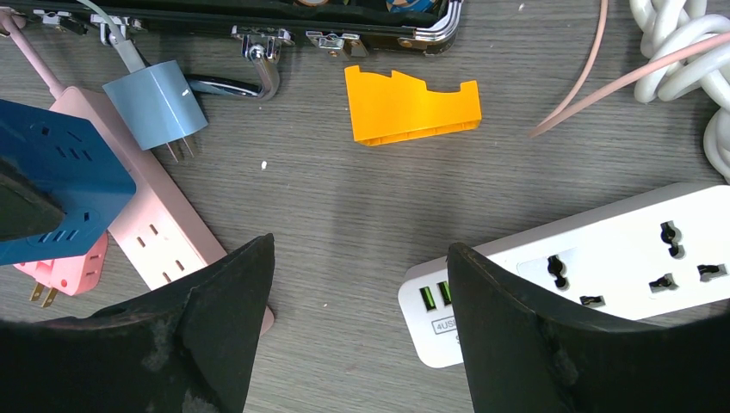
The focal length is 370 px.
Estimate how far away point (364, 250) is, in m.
0.23
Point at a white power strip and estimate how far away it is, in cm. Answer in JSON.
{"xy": [632, 257], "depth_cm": 16.7}
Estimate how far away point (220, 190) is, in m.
0.25
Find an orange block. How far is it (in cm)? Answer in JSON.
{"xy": [399, 112], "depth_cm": 18.6}
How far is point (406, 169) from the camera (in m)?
0.22
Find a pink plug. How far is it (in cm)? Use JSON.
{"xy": [69, 274], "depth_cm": 26.1}
